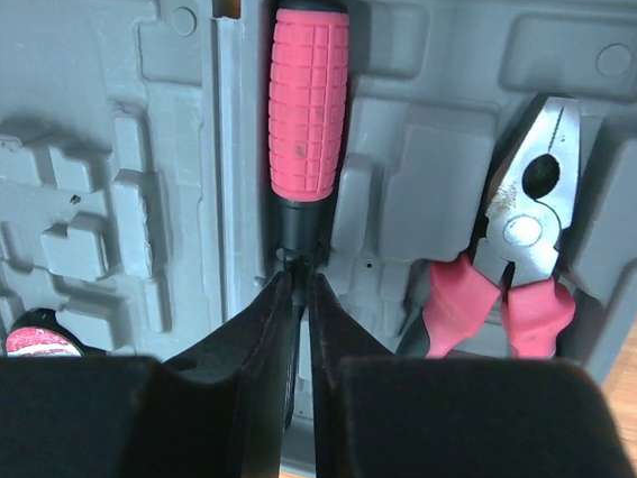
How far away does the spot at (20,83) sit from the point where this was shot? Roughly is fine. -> 16cm
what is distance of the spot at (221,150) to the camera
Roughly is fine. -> 13cm
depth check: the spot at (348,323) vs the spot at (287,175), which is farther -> the spot at (287,175)
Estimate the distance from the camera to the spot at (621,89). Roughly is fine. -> 11cm
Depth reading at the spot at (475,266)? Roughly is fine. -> 13cm
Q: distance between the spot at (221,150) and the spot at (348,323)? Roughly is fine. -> 7cm
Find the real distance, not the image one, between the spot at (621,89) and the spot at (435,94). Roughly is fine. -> 5cm
